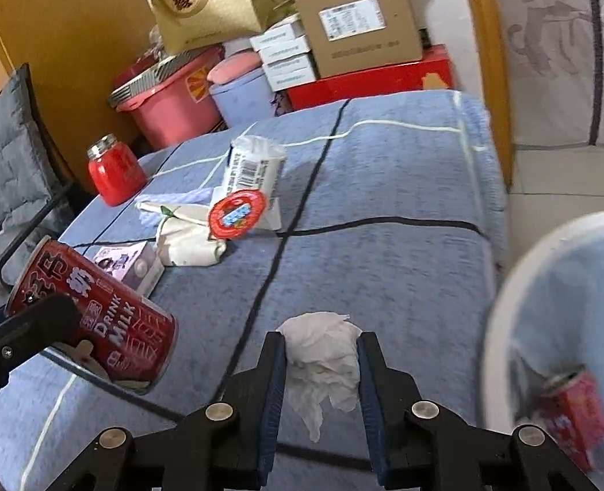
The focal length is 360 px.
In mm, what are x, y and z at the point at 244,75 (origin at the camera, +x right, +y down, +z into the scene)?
(-149, -432, 823)

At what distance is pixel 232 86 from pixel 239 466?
905 millimetres

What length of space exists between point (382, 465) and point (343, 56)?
0.81m

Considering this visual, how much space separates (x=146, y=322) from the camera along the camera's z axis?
0.523ft

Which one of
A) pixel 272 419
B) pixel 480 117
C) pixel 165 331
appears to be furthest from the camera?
pixel 480 117

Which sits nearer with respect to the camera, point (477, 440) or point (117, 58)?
point (477, 440)

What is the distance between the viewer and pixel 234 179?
0.27m

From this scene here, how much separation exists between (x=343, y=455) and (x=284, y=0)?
37.83 inches

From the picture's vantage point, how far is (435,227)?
232mm

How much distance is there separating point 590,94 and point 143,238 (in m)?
1.37

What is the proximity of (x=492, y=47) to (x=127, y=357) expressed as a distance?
3.150 feet

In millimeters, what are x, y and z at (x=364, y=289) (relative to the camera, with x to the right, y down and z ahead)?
(38, 27, 213)

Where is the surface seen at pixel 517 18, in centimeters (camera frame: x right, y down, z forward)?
(67.1, -73.2, 79.6)

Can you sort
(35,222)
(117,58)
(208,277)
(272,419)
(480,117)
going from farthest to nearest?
(117,58), (35,222), (480,117), (208,277), (272,419)

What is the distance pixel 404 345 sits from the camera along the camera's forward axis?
175 millimetres

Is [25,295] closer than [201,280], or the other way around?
[25,295]

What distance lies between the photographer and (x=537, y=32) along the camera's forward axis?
79.6 centimetres

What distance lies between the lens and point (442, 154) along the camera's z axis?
1.002 ft

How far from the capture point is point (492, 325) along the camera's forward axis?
164mm

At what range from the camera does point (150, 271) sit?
296 millimetres

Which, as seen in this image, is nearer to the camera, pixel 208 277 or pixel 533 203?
pixel 208 277

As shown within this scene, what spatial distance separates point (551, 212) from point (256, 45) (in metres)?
0.94

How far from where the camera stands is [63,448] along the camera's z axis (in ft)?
0.62
